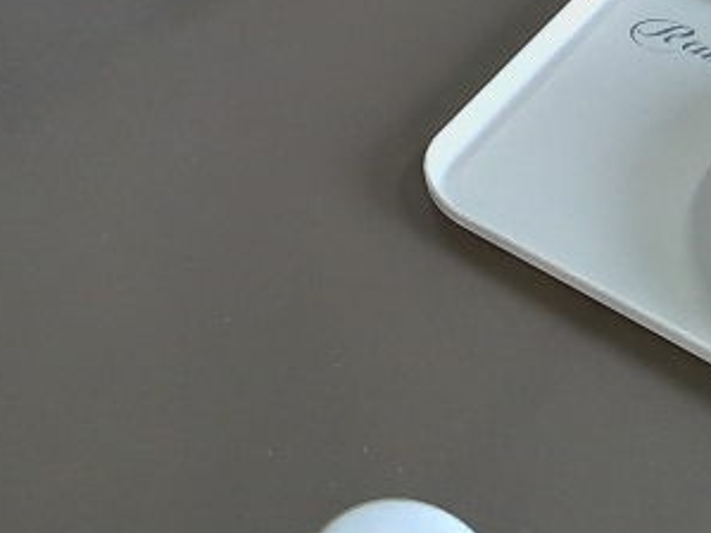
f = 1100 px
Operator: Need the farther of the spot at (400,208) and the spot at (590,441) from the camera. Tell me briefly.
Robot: Farther: the spot at (400,208)
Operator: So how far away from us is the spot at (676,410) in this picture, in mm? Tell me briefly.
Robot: 430 millimeters, roughly.
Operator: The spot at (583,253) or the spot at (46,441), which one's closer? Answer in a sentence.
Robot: The spot at (46,441) is closer to the camera.
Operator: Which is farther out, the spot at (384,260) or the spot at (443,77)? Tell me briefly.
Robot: The spot at (443,77), by depth.
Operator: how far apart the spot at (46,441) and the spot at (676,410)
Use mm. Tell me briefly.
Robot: Around 234 millimeters, point to point.
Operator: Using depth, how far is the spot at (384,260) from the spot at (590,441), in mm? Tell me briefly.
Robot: About 108 millimeters, straight-line.
